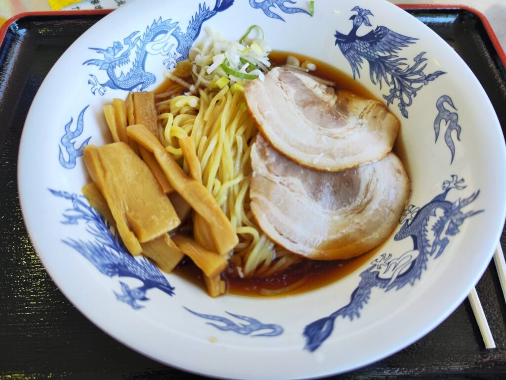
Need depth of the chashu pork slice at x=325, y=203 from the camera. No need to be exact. 27 cm.
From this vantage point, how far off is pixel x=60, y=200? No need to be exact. 23 cm.
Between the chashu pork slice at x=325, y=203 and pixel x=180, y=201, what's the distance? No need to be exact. 8 cm.
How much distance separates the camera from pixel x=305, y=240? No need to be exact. 26 cm.
